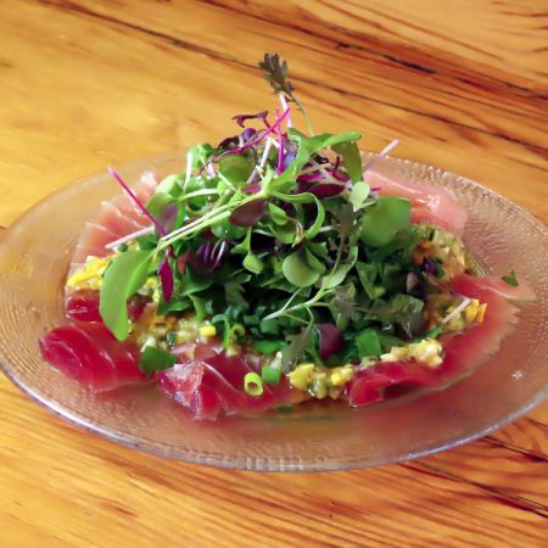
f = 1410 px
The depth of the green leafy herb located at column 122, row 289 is 505 millimeters.
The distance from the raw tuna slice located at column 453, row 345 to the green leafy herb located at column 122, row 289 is 123 millimeters.
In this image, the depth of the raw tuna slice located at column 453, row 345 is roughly 517 millimeters.
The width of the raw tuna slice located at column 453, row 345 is 33 millimeters.
